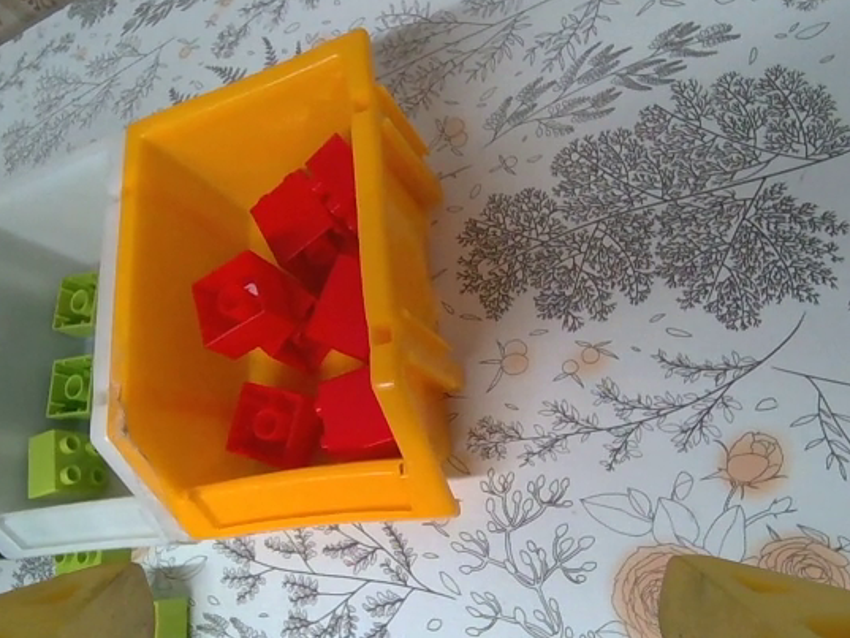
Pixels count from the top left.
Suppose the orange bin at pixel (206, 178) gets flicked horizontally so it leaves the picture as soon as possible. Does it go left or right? left
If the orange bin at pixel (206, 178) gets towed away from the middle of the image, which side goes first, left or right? left
